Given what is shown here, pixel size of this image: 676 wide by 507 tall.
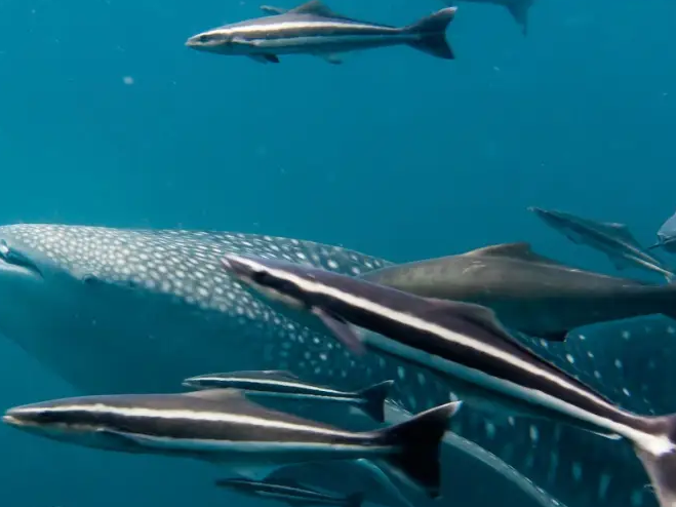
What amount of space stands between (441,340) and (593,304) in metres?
0.93

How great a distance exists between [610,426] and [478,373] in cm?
33

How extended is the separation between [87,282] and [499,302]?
4.57 m

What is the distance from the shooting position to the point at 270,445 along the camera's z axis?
2.26 meters

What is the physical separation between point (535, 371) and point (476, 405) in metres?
0.24

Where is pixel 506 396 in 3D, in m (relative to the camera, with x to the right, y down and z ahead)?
(0.39, 0.34, 2.06)

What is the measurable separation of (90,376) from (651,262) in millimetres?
4711

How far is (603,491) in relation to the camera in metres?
7.06

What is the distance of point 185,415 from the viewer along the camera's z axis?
2.24m

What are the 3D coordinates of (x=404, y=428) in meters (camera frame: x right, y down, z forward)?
(0.16, 0.45, 2.17)

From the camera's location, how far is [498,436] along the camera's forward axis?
664cm

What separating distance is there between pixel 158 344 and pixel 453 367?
17.0ft

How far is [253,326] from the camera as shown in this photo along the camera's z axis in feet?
21.6

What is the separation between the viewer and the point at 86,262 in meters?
6.61

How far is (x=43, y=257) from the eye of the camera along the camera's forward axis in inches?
259

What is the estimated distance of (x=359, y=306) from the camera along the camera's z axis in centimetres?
203

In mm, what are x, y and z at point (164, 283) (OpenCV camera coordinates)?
(-1395, 248, 6603)

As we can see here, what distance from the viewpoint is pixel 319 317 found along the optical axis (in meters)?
2.07
